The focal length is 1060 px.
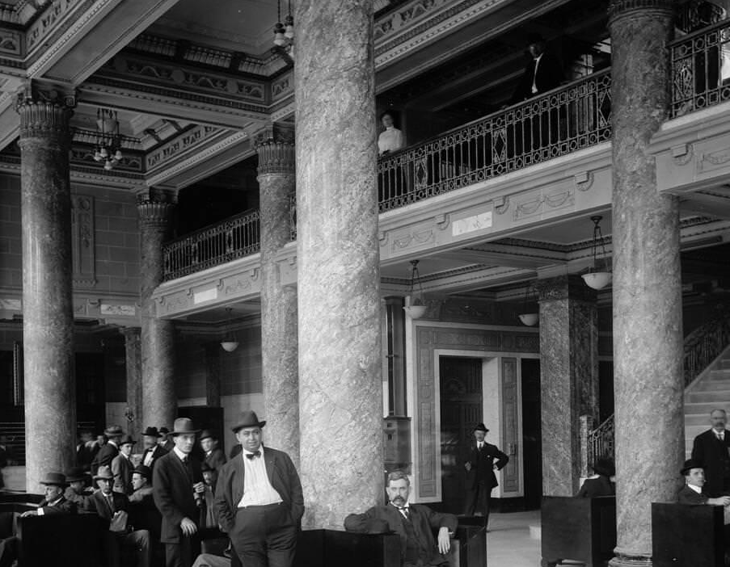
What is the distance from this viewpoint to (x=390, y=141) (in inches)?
608

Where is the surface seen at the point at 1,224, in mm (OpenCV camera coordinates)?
(-6666, -1088, 19446)

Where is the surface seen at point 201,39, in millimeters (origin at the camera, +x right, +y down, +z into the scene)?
(-2369, -3536, 15411)

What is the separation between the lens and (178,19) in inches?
584

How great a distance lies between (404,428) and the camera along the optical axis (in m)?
17.4

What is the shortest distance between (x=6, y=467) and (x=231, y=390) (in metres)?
5.49

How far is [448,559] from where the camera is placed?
25.0 feet

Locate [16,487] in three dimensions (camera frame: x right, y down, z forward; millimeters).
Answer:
(-6451, 3781, 19603)

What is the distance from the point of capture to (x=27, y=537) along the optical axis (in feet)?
30.8

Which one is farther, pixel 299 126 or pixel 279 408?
pixel 279 408

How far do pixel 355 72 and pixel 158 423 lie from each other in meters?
12.7

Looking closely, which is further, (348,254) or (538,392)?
(538,392)

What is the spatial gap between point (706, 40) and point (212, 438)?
681 cm

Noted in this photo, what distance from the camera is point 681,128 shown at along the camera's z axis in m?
9.80

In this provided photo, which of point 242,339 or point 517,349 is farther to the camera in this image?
point 242,339

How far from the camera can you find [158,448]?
12.6m

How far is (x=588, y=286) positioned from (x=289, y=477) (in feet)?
26.8

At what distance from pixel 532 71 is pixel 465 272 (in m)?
4.71

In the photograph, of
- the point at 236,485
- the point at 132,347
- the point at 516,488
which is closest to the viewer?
the point at 236,485

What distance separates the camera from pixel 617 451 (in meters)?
10.4

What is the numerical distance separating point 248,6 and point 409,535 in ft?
29.7

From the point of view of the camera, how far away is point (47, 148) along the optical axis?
49.1ft

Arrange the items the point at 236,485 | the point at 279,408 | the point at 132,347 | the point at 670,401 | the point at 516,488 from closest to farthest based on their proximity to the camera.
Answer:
the point at 236,485 → the point at 670,401 → the point at 279,408 → the point at 516,488 → the point at 132,347
